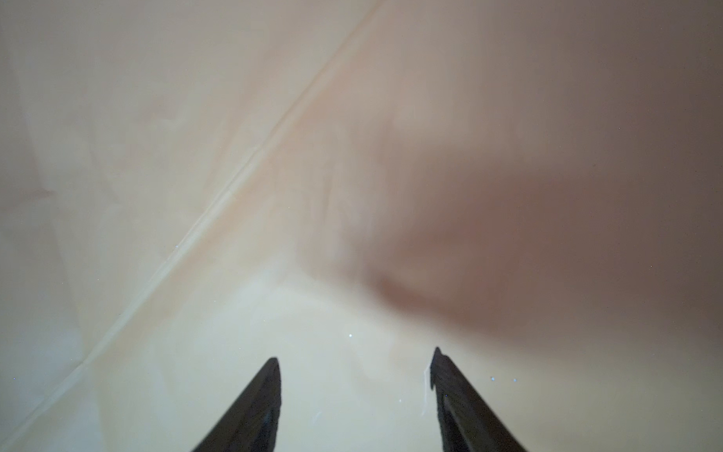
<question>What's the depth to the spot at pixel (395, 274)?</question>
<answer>roughly 142 mm</answer>
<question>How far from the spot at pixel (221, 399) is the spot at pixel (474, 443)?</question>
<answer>roughly 153 mm</answer>
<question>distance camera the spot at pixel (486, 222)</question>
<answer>roughly 135 mm</answer>
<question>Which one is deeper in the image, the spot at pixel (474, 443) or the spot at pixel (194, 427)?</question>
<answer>the spot at pixel (194, 427)</answer>
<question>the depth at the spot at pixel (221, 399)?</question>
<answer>roughly 158 mm</answer>
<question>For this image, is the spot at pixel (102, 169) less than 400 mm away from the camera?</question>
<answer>yes</answer>
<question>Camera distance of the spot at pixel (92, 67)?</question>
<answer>roughly 170 mm</answer>
